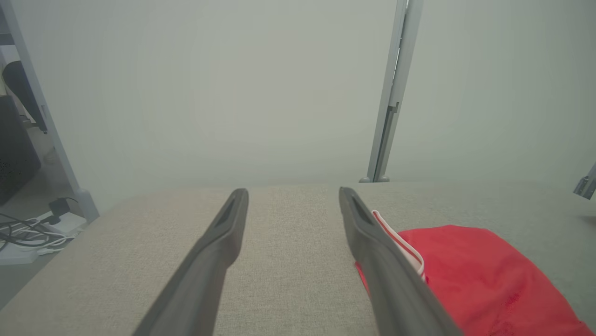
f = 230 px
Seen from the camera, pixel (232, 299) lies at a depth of 25 centimetres.
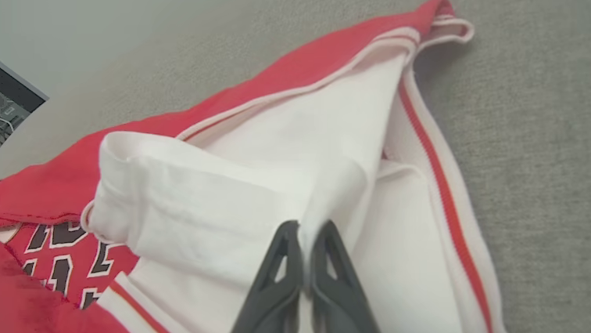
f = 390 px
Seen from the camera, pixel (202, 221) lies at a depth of 13 centimetres.
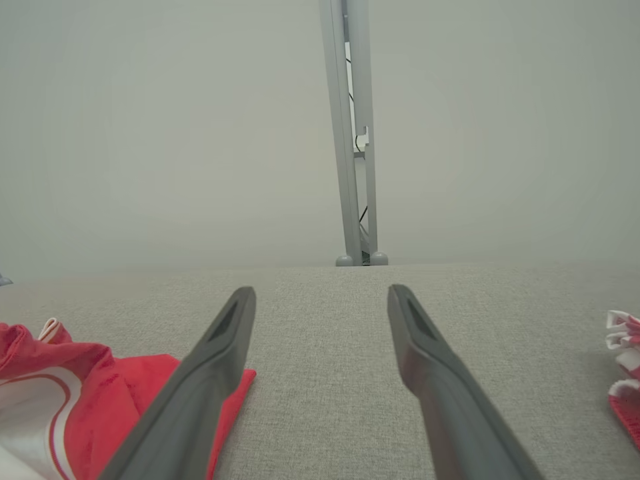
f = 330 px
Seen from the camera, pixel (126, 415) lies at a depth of 20 centimetres.
